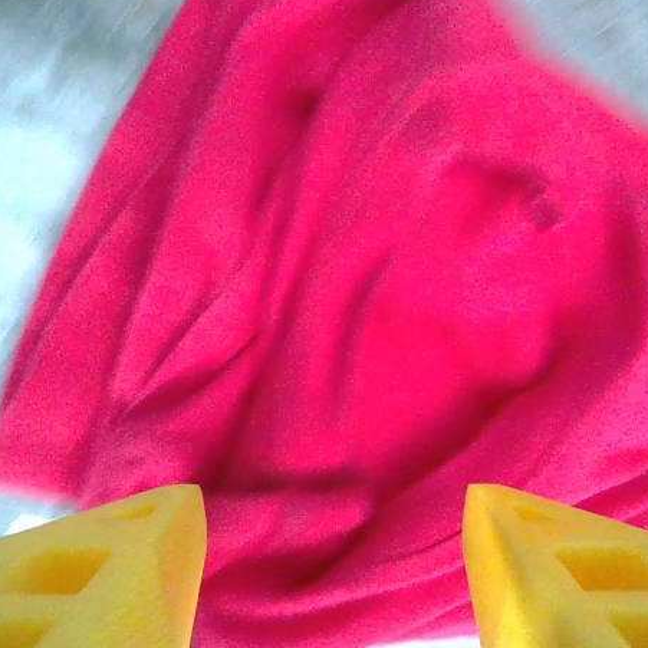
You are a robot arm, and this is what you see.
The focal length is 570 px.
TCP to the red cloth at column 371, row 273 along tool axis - 11.5 centimeters
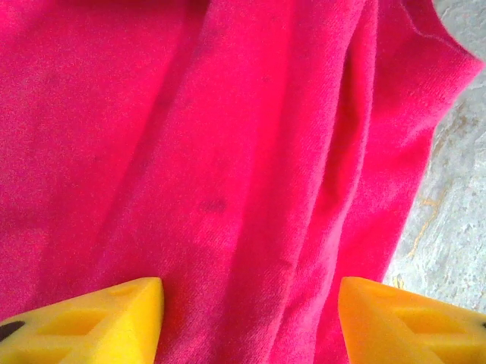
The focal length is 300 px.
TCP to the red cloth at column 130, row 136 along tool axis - 4.6 centimeters
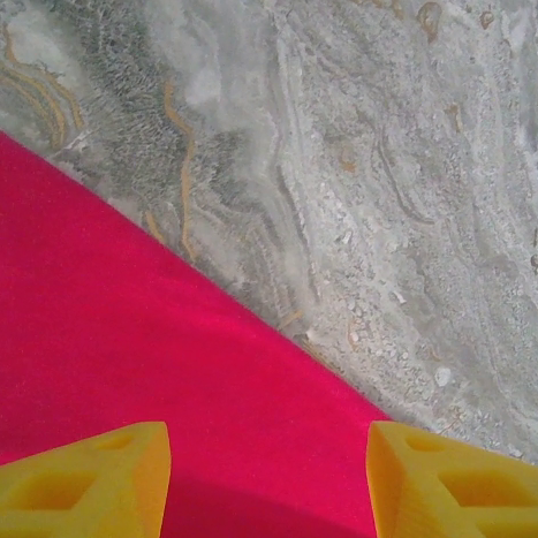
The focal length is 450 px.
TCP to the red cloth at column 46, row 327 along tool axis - 6.0 centimeters
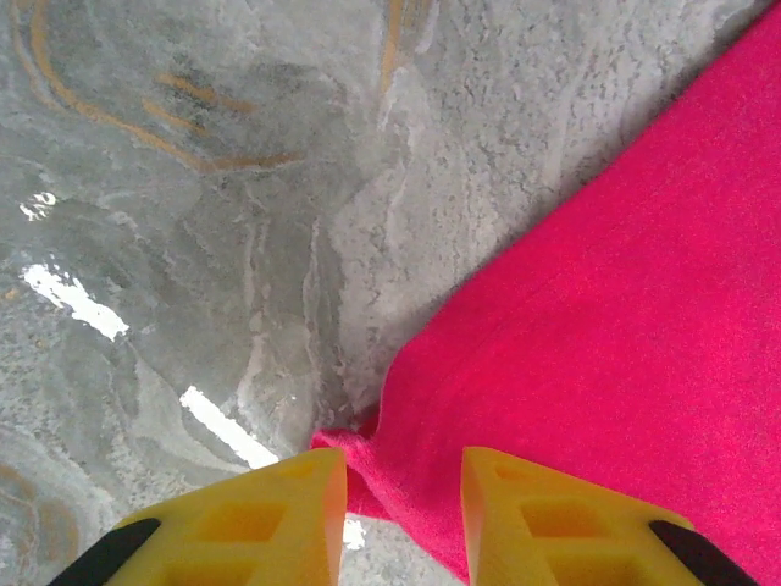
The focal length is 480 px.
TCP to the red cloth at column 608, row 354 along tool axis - 4.1 centimeters
